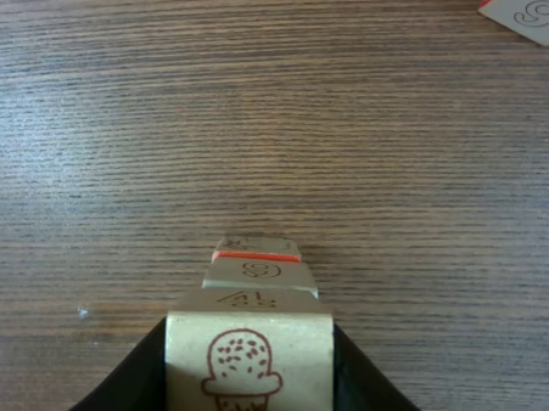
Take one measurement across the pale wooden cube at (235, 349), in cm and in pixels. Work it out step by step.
Physical span ≈ 3.1 cm
Opposite edges: (166, 349), (332, 349)
Span in pixels = 332 - 166 = 166 px
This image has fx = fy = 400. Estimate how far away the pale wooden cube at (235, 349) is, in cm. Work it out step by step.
Depth = focal length * physical span / span in pixels = 400 * 3.1 / 166 = 7.5 cm
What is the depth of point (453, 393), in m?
0.162
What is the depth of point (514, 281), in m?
0.159
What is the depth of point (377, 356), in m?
0.163
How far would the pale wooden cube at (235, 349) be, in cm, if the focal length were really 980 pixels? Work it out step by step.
Depth = focal length * physical span / span in pixels = 980 * 3.1 / 166 = 18.3 cm
